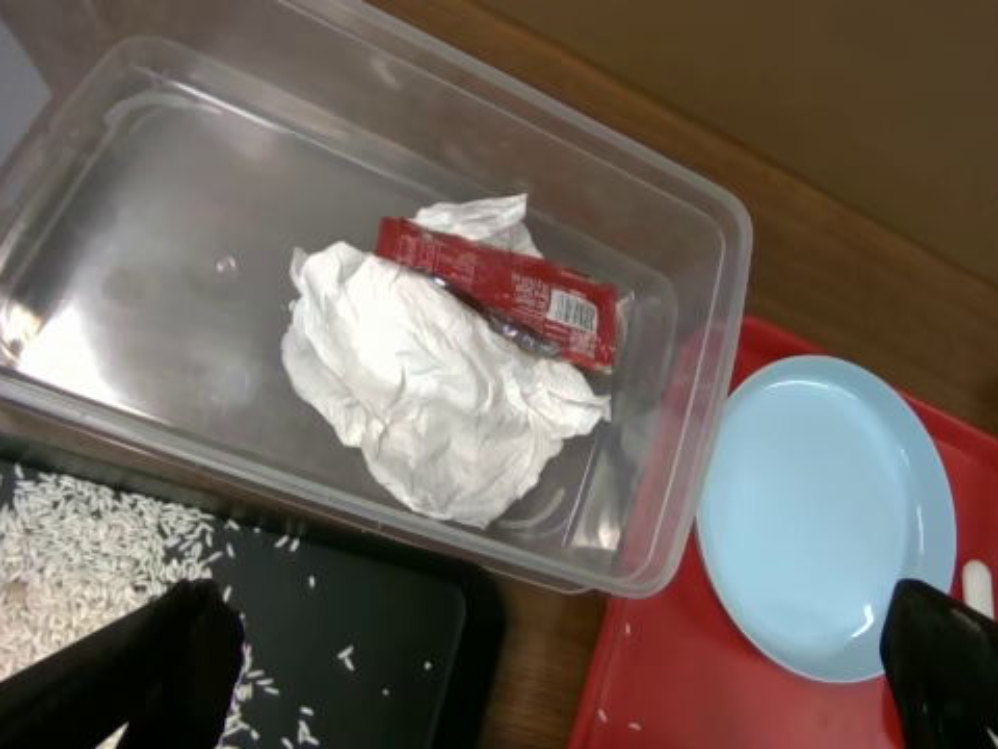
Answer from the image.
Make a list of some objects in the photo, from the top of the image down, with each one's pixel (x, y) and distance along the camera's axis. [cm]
crumpled white tissue: [491, 221]; 34.2 cm
red snack wrapper: [564, 306]; 35.3 cm
crumpled white tissue: [456, 421]; 32.3 cm
light blue plate: [824, 489]; 40.8 cm
white plastic handle: [976, 575]; 42.5 cm

